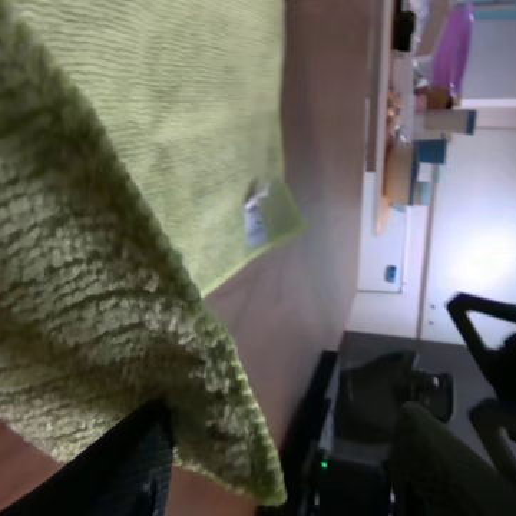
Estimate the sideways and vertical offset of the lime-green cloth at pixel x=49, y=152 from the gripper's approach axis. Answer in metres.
0.038 to the left and 0.054 up
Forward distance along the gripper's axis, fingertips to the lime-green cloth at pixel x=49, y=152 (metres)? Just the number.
0.008
